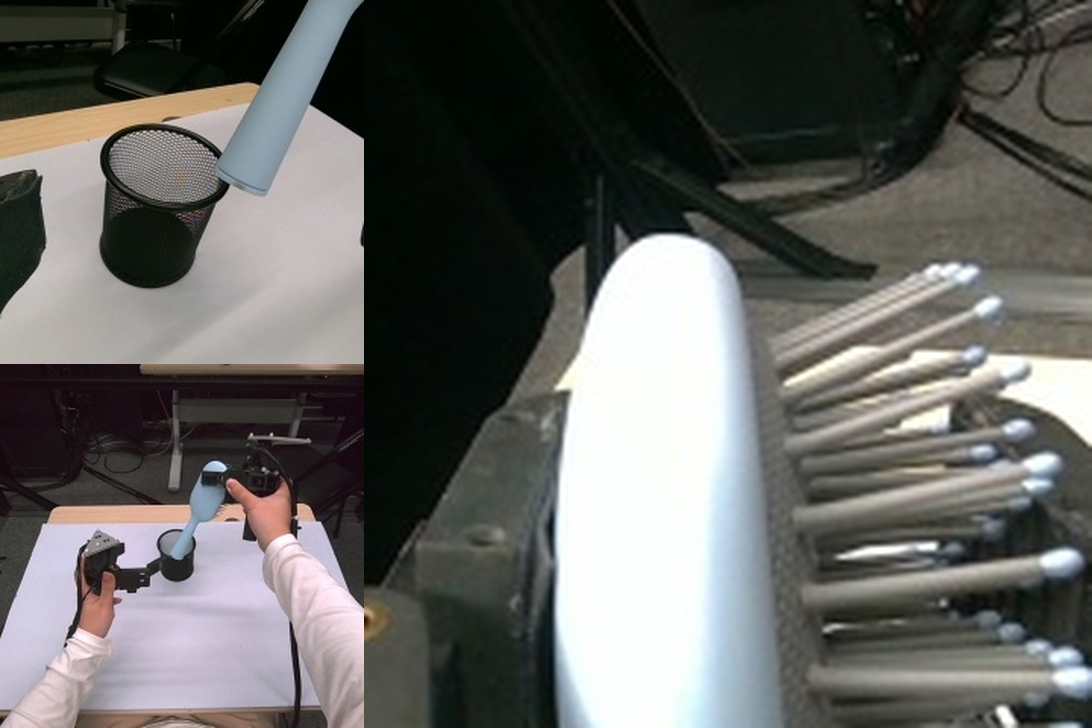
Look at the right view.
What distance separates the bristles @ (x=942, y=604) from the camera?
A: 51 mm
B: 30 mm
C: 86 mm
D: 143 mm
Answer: C
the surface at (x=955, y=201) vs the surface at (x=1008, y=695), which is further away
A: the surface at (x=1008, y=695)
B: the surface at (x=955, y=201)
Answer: B
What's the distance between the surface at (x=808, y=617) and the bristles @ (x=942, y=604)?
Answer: 13 mm.
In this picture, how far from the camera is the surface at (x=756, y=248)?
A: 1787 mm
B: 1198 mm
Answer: A
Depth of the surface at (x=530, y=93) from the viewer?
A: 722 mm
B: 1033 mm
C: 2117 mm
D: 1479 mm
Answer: D
